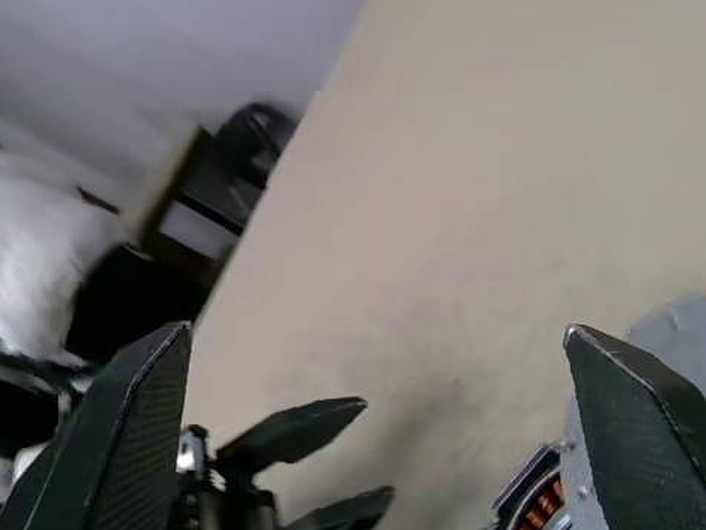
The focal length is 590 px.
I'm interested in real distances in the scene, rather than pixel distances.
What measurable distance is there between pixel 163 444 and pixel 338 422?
15.5 cm

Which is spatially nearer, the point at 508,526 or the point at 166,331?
the point at 166,331

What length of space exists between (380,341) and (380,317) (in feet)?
0.056

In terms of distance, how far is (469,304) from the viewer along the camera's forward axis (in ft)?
0.882

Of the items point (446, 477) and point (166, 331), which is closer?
point (166, 331)

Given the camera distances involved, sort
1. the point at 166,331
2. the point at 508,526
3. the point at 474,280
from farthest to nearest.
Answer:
the point at 474,280 → the point at 508,526 → the point at 166,331

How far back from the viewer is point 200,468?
0.231 metres

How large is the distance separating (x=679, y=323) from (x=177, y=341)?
118 millimetres

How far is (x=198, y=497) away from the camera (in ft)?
0.734

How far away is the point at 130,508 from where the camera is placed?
6.9cm

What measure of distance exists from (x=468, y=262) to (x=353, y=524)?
0.448 ft

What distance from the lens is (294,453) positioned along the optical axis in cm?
24.1

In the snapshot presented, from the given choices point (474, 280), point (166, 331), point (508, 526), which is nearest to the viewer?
point (166, 331)

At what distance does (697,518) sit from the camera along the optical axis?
6.9cm

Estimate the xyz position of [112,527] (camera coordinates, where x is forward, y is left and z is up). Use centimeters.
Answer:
(6.5, 2.7, -3.0)

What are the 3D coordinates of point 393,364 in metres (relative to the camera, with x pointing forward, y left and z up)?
(0.293, -0.020, -0.049)

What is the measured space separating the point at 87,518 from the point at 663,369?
0.251ft

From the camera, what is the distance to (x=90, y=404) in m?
0.075

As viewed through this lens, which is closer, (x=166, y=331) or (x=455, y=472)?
(x=166, y=331)

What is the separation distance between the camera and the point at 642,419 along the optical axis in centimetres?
8.2

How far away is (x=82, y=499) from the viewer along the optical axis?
0.061 metres

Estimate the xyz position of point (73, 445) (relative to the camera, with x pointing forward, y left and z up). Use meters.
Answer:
(0.068, 0.033, -0.022)

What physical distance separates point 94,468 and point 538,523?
140 millimetres
